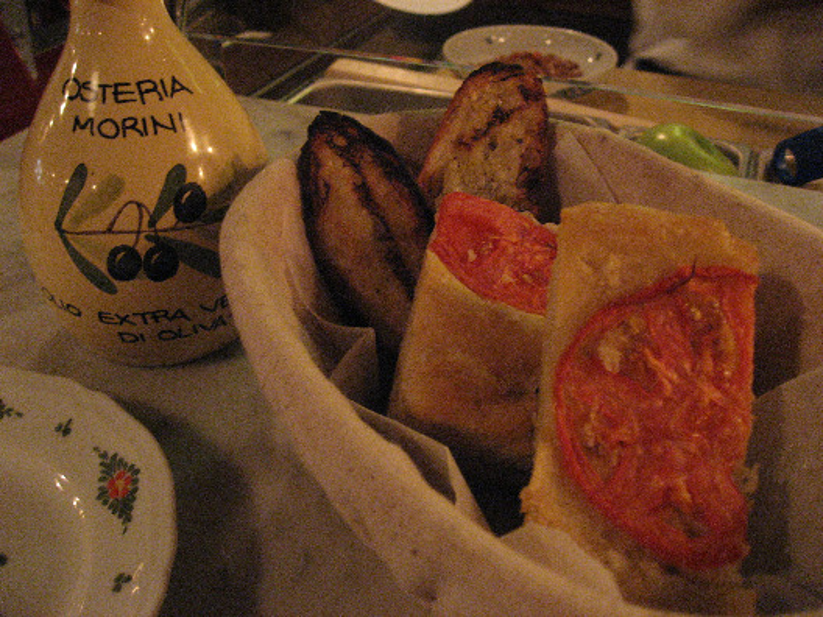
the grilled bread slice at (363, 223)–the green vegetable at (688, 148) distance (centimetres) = 30.6
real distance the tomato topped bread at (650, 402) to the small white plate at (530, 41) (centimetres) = 76.8
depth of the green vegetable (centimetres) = 50.6
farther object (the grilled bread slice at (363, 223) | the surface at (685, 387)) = grilled bread slice at (363, 223)
